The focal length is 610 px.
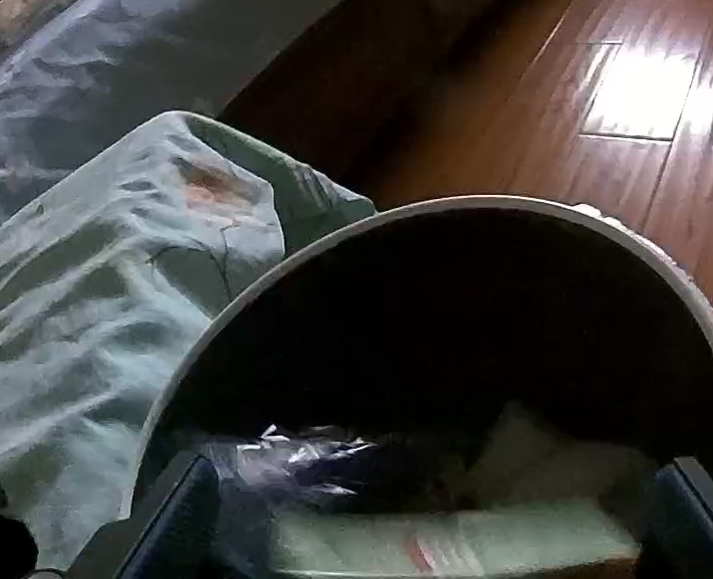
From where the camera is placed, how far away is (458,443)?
25.4 cm

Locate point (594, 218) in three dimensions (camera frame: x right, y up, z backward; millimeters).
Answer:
(71, 22, -172)

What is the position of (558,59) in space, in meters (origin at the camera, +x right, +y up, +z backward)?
(0.364, 0.429, -1.030)

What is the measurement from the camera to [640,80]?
901 mm

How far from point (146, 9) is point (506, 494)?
2.267 feet

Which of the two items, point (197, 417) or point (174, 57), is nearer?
point (197, 417)

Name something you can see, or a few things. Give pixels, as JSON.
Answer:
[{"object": "green milk carton", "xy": [452, 540]}]

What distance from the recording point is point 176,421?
214mm

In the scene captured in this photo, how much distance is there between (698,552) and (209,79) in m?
0.76

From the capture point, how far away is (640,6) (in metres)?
1.03

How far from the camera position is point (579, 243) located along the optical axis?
7.03 inches

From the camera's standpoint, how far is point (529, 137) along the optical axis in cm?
93.1

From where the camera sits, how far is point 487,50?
1139mm

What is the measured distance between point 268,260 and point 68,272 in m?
0.11

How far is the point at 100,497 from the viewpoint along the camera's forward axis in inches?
7.28

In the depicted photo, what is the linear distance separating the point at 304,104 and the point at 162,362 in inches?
28.20

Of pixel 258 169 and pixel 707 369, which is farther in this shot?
pixel 258 169
